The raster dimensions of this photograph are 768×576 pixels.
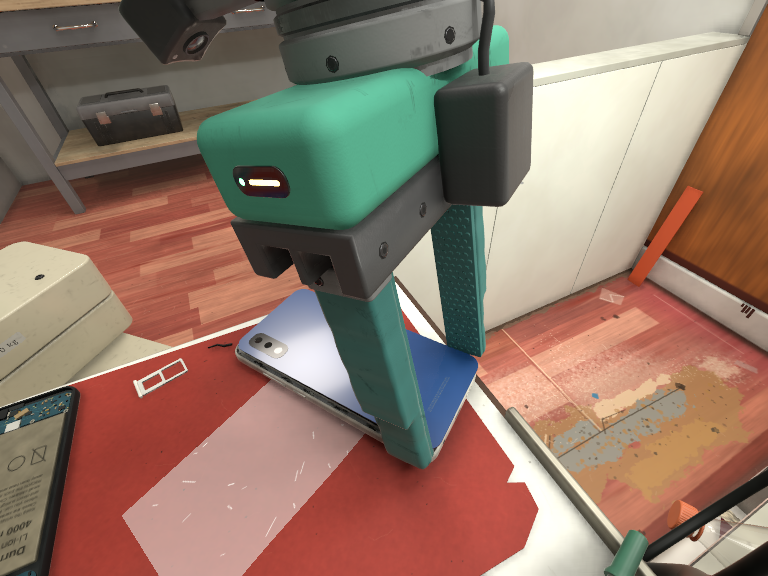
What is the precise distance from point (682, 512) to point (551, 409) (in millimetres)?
628

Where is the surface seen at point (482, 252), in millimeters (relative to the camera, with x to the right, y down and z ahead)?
(55, -20, 208)

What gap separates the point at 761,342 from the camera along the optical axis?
3.424 feet

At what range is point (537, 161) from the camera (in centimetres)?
80.6

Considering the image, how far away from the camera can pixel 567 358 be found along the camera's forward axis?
1056 millimetres

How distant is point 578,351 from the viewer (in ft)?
3.519

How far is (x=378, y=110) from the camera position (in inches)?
3.45

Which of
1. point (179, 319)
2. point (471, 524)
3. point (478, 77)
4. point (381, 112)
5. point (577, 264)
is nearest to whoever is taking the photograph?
point (381, 112)

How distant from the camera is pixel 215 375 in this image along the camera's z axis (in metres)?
0.259

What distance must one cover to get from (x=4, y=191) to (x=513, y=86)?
2688mm

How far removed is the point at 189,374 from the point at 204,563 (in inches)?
4.72

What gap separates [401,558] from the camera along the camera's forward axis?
0.578 feet

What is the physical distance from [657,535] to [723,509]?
0.694 m

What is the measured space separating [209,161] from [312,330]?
184mm

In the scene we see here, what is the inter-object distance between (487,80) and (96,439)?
0.282 meters

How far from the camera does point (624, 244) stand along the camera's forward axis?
47.55 inches

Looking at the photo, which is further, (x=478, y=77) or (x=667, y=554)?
(x=667, y=554)

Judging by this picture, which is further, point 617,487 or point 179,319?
point 179,319

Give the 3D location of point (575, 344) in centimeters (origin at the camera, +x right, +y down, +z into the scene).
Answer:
(56.1, 16.5, 109.2)

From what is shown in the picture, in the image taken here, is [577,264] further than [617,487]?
Yes

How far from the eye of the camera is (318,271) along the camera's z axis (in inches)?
4.43

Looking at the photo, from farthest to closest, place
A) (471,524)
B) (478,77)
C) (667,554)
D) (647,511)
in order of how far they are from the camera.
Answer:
(647,511)
(667,554)
(471,524)
(478,77)

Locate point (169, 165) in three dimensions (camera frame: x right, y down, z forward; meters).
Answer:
(-1.265, -0.722, 2.199)
